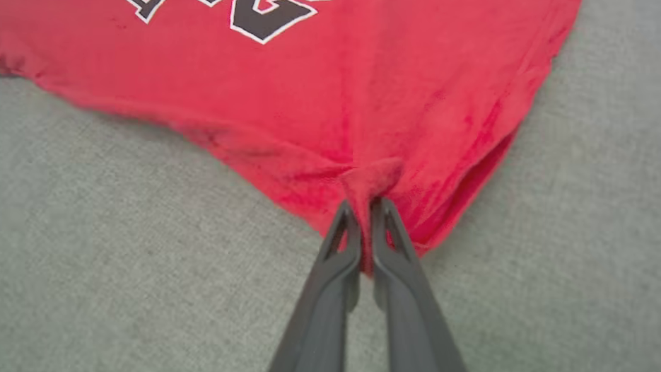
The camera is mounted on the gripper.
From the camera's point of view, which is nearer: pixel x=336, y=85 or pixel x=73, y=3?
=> Pixel x=336, y=85.
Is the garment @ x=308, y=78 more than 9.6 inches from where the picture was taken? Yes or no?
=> No.
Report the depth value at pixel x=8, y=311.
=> 6.1 inches.
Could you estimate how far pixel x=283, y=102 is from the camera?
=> 7.0 inches.
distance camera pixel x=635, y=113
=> 6.3 inches.
